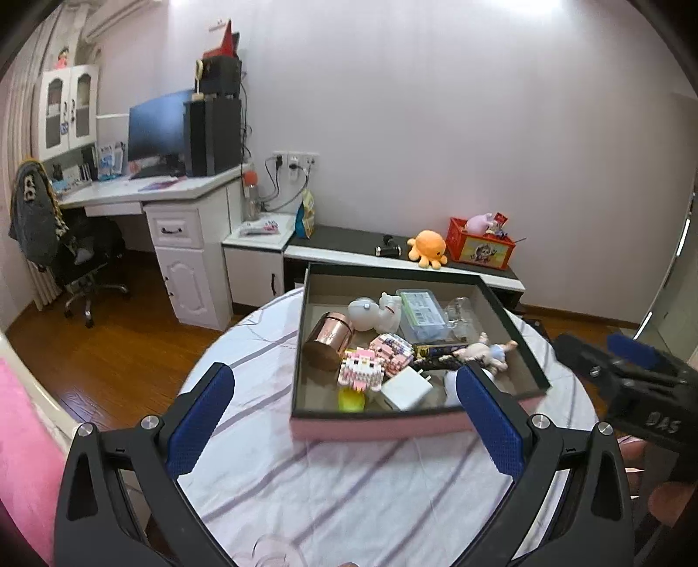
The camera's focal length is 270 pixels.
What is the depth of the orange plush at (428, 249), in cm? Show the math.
Real span ≈ 16.3 cm
Endpoints: (409, 251), (445, 249)
Span in pixels = √((445 − 409)² + (251 − 249)²) = 36 px
Depth = focal length × real span / span in pixels = 270 × 16.3 / 36 = 122.2 cm
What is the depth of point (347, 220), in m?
1.408
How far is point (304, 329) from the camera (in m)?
0.307
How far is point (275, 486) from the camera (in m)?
0.178
